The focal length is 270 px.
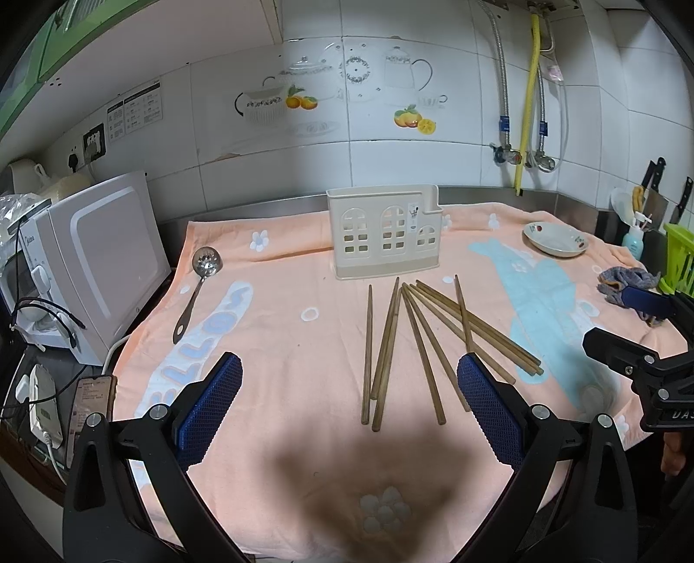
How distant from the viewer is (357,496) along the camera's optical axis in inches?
6.18

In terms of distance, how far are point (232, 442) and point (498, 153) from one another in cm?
75.7

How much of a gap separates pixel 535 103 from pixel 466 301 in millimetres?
585

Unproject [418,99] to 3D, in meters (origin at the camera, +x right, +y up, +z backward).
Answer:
(0.150, 0.395, -0.474)

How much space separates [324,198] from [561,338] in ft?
1.63

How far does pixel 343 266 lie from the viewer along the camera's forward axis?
1.455 ft

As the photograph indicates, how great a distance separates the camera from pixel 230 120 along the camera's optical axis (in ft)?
1.44

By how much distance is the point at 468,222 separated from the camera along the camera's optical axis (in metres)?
0.60

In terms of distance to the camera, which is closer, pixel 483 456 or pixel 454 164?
pixel 483 456

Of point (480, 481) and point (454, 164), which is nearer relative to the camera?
point (480, 481)

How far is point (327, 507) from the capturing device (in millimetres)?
149

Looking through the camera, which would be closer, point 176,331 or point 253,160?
point 176,331

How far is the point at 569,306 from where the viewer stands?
0.33m

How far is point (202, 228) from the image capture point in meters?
0.49

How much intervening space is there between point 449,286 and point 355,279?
0.16m

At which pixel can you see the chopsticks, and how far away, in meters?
(390,342), 0.310 meters

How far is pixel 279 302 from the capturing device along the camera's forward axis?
403 millimetres

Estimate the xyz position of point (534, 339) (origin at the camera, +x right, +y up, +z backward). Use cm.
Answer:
(24.5, -7.8, -28.6)
